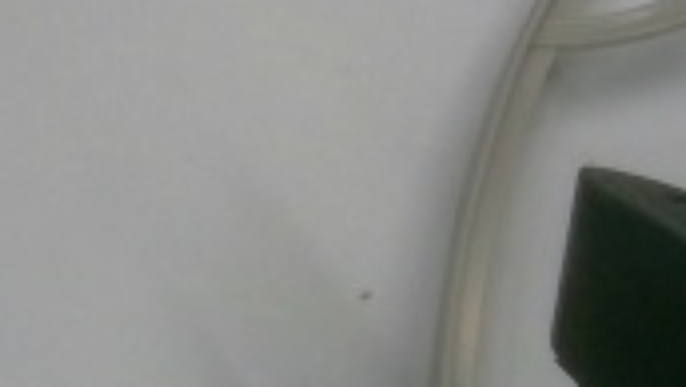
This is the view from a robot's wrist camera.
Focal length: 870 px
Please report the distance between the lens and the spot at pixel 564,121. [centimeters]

Approximately 23.1 centimeters.

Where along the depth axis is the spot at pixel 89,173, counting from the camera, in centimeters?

Approximately 21.9 centimeters.

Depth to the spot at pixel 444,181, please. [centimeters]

Approximately 22.1 centimeters.

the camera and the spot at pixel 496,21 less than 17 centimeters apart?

No.

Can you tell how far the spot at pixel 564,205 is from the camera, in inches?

Approximately 8.6 inches.

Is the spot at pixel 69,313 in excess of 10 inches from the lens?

No.

